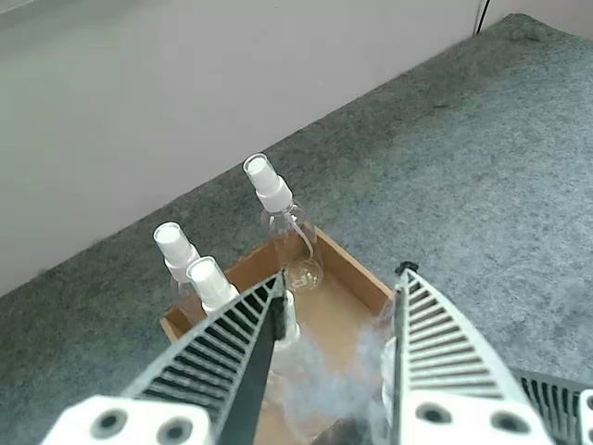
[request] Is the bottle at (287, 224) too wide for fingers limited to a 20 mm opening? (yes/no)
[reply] Yes.
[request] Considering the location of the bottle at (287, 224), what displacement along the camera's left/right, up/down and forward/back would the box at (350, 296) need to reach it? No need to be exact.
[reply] Left 54 mm, up 63 mm, back 48 mm.
